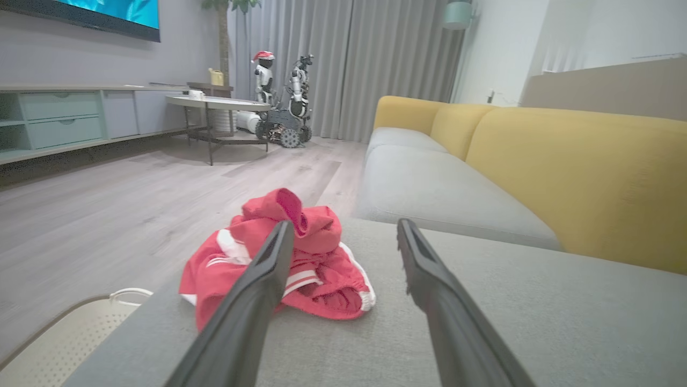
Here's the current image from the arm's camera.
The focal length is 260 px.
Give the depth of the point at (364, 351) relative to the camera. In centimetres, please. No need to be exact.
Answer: 27 centimetres
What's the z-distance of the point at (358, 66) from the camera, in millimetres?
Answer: 3427 millimetres
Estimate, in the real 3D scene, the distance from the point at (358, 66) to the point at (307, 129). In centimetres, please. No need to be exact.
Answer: 113 centimetres
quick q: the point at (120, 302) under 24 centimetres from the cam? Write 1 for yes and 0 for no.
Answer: 0
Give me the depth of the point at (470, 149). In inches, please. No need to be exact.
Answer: 63 inches
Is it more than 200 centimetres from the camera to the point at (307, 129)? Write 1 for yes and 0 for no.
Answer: 1
